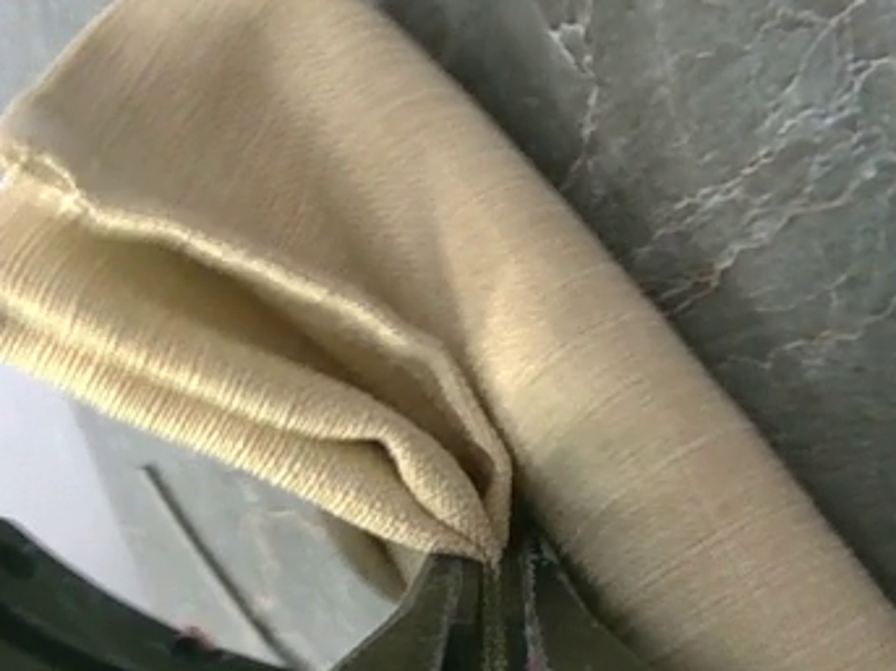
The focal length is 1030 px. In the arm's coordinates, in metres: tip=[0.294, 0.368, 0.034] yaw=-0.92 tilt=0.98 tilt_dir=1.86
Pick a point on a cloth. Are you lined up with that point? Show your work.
Cloth: at (262, 238)
Spot straight below the gripper: (609, 498)
Offset right in the image ≈ -0.031 m
Offset up in the image ≈ 0.042 m
Image right, in the arm's axes = (cos(yaw), sin(yaw)) = (cos(-0.92), sin(-0.92)) = (0.606, -0.796)
Image up, in the arm's axes = (-sin(yaw), cos(yaw)) = (0.796, 0.606)
Move = offset right * image right + offset up * image up = -0.031 * (0.606, -0.796) + 0.042 * (0.796, 0.606) = (0.015, 0.050) m
New position = tip + move = (0.294, 0.368) + (0.015, 0.050) = (0.309, 0.418) m
Length of the move = sqrt(0.015^2 + 0.050^2) = 0.052 m
Lined up (within 0.02 m)? 0.052 >= 0.02, so no
